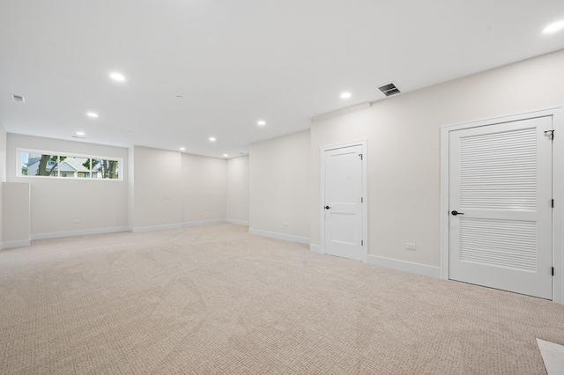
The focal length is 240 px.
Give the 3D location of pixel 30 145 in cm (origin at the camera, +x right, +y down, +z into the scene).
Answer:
(-678, -113, 636)

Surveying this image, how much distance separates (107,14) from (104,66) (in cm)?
109

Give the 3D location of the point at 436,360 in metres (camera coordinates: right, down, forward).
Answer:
(1.17, 1.31, 1.79)

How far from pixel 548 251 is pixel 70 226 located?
10279 mm

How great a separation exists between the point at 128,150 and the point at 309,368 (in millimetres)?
8829

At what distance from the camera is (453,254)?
11.1 ft

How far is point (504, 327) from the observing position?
221 cm

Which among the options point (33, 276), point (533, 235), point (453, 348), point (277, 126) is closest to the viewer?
point (453, 348)

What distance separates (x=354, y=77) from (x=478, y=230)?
107 inches

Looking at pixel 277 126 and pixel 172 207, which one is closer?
pixel 277 126

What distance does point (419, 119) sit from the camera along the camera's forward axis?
3.71 m

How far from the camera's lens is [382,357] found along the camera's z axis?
1.81 meters

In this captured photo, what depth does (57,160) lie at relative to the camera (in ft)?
22.6

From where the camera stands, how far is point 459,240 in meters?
3.36

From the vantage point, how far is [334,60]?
293 cm

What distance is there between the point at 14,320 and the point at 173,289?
1.44 meters

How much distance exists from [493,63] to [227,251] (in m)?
5.34

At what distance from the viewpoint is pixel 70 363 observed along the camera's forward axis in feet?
5.73

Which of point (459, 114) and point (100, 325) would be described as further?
point (459, 114)

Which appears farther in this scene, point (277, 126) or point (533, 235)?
point (277, 126)

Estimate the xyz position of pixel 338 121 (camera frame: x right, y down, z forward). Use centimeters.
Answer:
(113, -133, 470)

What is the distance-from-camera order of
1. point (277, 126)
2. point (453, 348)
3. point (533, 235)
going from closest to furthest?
point (453, 348), point (533, 235), point (277, 126)

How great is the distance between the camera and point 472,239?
327cm
